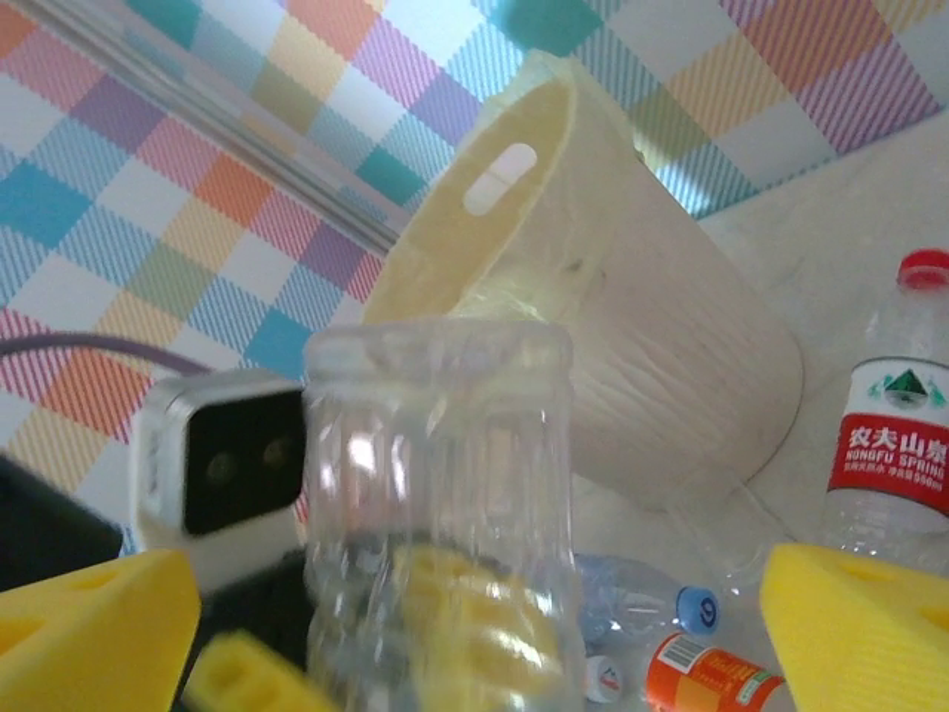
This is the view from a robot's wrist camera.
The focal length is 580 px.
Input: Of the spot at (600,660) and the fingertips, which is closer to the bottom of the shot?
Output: The spot at (600,660)
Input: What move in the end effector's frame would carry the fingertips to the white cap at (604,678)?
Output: Right by 10.3cm, down by 34.6cm, forward by 22.4cm
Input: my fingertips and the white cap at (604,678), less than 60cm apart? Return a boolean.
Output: True
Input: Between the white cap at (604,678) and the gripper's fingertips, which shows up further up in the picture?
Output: The gripper's fingertips
